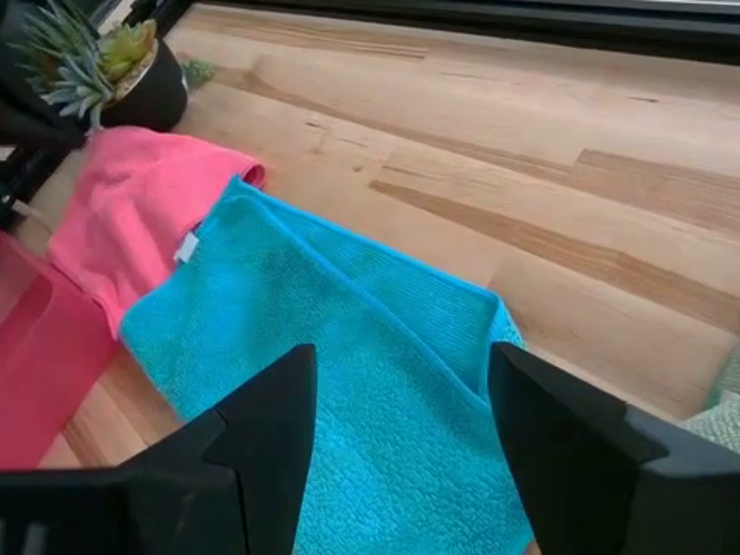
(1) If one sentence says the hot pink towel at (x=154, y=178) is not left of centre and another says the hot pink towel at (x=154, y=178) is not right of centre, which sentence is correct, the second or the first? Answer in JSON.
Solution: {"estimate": "the second"}
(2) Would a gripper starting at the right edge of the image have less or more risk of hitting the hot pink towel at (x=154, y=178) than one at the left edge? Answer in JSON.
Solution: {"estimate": "less"}
